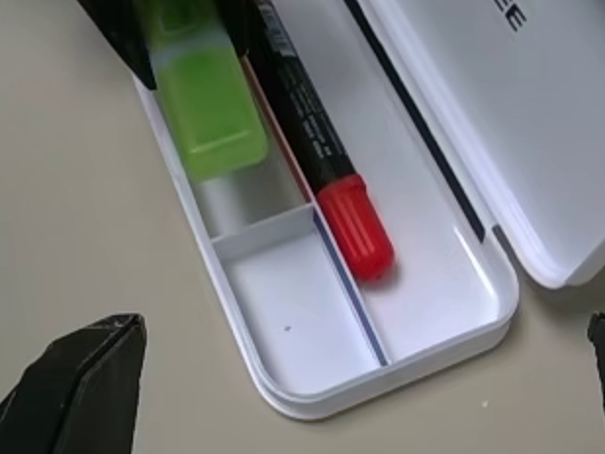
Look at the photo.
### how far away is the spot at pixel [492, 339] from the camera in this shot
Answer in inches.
9.3 inches

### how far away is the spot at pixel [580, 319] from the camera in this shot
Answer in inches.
9.7 inches

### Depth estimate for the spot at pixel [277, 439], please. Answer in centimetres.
22.8 centimetres

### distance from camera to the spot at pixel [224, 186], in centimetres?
27.0 centimetres

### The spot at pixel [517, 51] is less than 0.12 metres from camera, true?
No

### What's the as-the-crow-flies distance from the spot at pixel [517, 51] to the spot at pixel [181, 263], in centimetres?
12.4 centimetres

